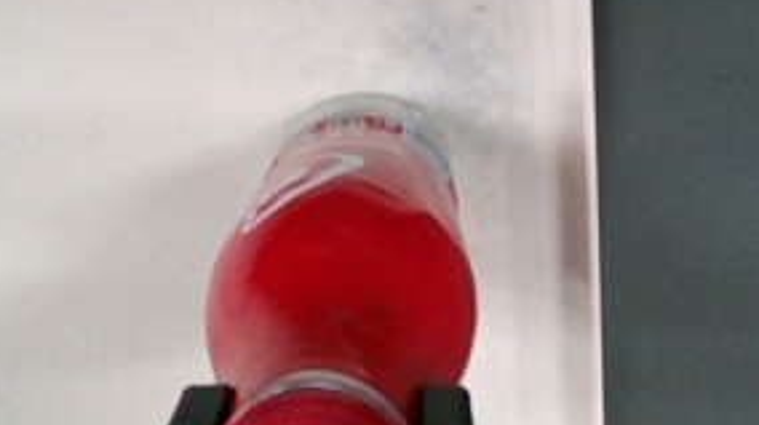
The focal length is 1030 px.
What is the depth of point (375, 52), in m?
0.295
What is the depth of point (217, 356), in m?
0.171
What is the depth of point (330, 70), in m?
0.296
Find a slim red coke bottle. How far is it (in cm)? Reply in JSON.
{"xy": [338, 292], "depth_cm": 16.4}
